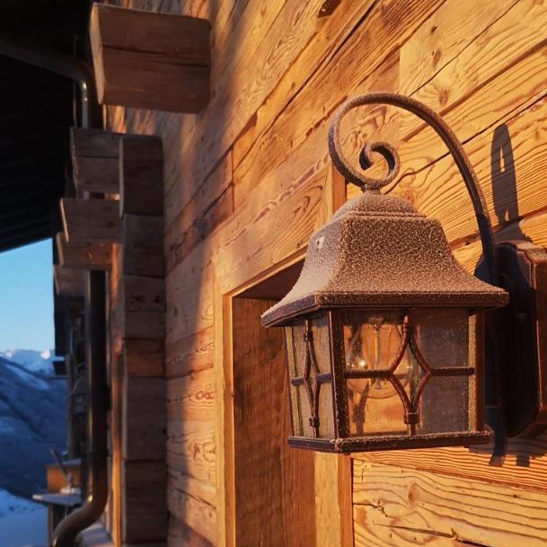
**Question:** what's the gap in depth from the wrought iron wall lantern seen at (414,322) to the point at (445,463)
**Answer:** 4.7in

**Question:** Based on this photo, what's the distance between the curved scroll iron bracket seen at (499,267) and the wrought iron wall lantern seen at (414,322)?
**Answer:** 3.7in

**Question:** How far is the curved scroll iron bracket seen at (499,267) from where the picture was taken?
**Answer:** 31.9in

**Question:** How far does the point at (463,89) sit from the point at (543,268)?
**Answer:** 7.5in

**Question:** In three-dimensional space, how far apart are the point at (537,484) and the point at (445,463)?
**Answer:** 4.5in

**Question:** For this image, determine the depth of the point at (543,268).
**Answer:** 30.6in

